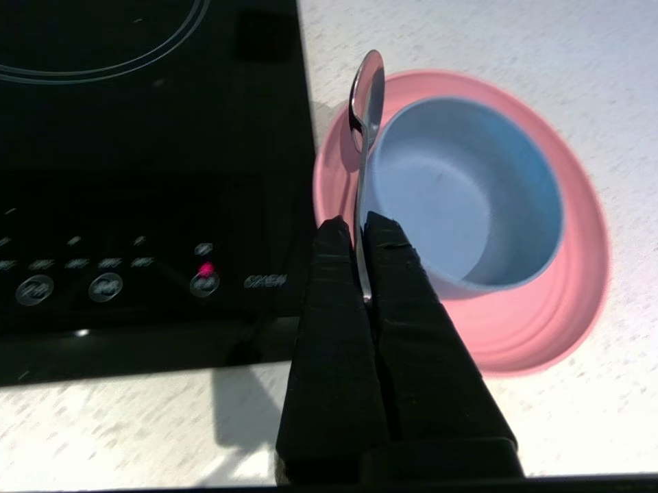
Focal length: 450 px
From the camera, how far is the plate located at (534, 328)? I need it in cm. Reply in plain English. About 26.2 cm from the camera.
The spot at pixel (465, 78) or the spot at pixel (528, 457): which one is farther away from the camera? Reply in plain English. My answer is the spot at pixel (465, 78).
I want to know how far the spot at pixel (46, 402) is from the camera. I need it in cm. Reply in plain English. Approximately 19.3 cm.
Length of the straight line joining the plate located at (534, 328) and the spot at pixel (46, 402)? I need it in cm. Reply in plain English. Around 25.6 cm.
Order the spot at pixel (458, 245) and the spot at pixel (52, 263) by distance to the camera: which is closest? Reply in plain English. The spot at pixel (52, 263) is the nearer one.
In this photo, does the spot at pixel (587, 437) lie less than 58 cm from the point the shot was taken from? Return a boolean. True
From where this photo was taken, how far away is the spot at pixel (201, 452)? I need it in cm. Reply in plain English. Depth: 20.3 cm.
